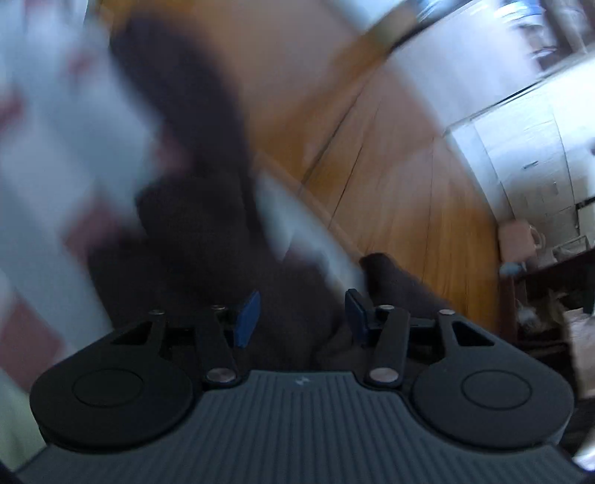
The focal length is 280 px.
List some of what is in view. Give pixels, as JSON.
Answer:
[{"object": "dark brown knit garment", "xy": [193, 230]}, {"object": "orange wooden floor", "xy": [390, 178]}, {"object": "dark shelf", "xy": [549, 282]}]

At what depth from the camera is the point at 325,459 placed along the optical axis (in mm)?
38

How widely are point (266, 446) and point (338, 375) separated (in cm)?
2.9

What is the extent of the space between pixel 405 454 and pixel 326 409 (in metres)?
0.020

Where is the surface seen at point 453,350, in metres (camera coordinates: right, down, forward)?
(0.043, 0.031, 0.068)

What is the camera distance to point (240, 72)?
414 mm

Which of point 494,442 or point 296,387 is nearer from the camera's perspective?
point 494,442

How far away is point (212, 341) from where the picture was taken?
7.8 centimetres

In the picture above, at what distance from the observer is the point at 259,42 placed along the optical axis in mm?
476

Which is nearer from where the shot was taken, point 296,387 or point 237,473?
point 237,473

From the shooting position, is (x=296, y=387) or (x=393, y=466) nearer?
(x=393, y=466)

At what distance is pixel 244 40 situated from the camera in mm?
448

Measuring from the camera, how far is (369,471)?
0.116 feet

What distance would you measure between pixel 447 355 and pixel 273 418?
0.050 m

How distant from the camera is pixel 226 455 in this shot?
38 mm

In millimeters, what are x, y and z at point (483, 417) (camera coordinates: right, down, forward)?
(38, 37, 41)

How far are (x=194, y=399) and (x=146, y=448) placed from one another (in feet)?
0.058

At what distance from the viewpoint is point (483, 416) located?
0.042 metres
